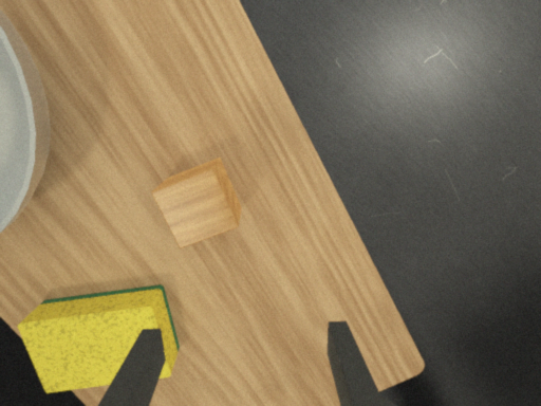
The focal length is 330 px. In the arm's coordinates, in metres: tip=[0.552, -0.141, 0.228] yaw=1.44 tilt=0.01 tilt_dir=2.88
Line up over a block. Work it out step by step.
Block: at (199, 203)
Where the gripper would land: (252, 229)
Error right in the image: about -0.033 m
Error up in the image: about 0.036 m
Image right, in the arm's axes = (cos(yaw), sin(yaw)) = (cos(1.44), sin(1.44)) = (0.130, 0.991)
Image up, in the arm's axes = (-sin(yaw), cos(yaw)) = (-0.991, 0.130)
Move = error right * image right + error up * image up = -0.033 * (0.130, 0.991) + 0.036 * (-0.991, 0.130) = (-0.040, -0.028) m
New position = tip + move = (0.552, -0.141) + (-0.040, -0.028) = (0.512, -0.169) m
Length of the move = sqrt((-0.040)^2 + (-0.028)^2) = 0.049 m
Lined up to begin with (within 0.02 m)? 0.049 >= 0.02, so no
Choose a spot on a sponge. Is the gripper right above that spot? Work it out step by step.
Sponge: at (94, 335)
Where the gripper would land: (252, 229)
Error right in the image: about -0.123 m
Error up in the image: about -0.070 m
Image right, in the arm's axes = (cos(yaw), sin(yaw)) = (cos(1.44), sin(1.44)) = (0.130, 0.991)
Image up, in the arm's axes = (-sin(yaw), cos(yaw)) = (-0.991, 0.130)
Move = error right * image right + error up * image up = -0.123 * (0.130, 0.991) + (-0.070) * (-0.991, 0.130) = (0.053, -0.131) m
New position = tip + move = (0.552, -0.141) + (0.053, -0.131) = (0.605, -0.272) m
Length of the move = sqrt(0.053^2 + (-0.131)^2) = 0.141 m
Lined up (within 0.02 m)? 0.141 >= 0.02, so no
